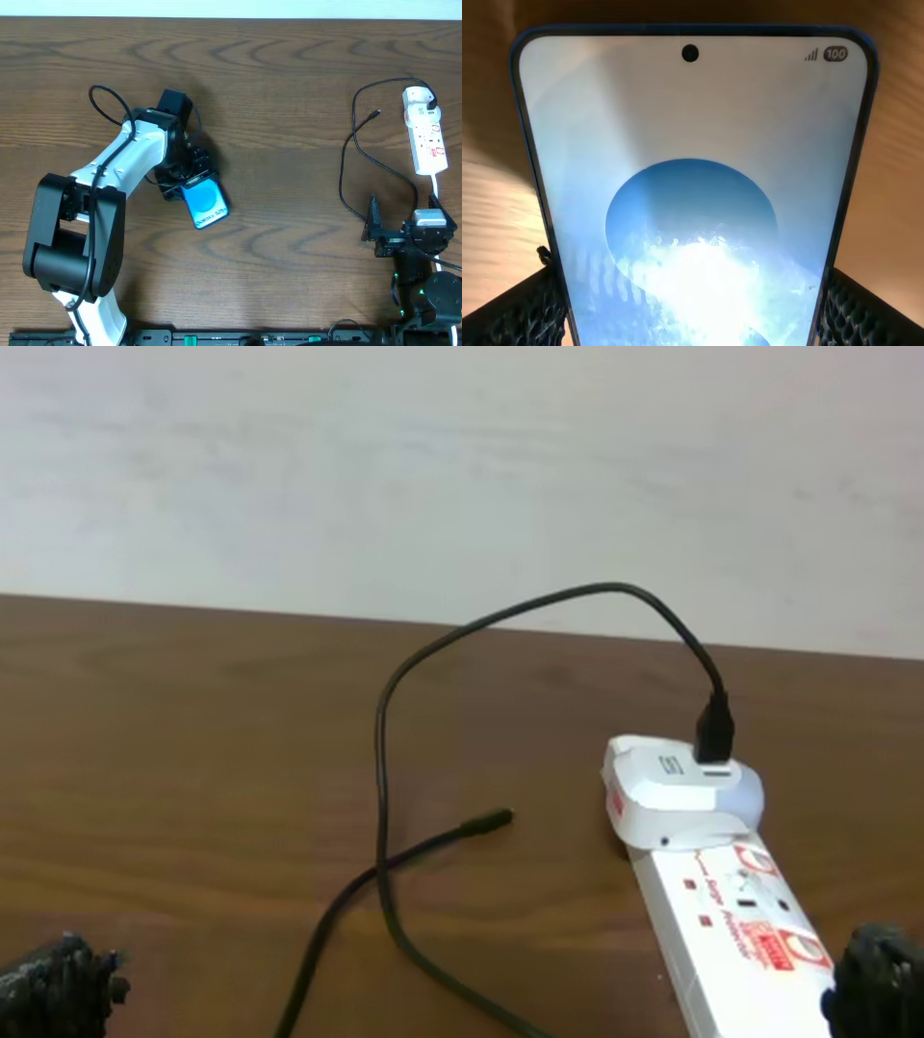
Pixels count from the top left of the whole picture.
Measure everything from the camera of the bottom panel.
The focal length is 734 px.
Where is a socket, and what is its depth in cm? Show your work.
Location: (729, 933)
Edges: (670, 980), (813, 933)
Span in the image = sqrt((813 - 670)**2 + (980 - 933)**2) = 151 px
Actual span ~ 6.2 cm
Depth = focal length * actual span / span in the image = 734 * 6.2 / 151 = 30.1 cm
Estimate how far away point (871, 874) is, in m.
0.38
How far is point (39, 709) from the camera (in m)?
0.47
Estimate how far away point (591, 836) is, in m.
0.39
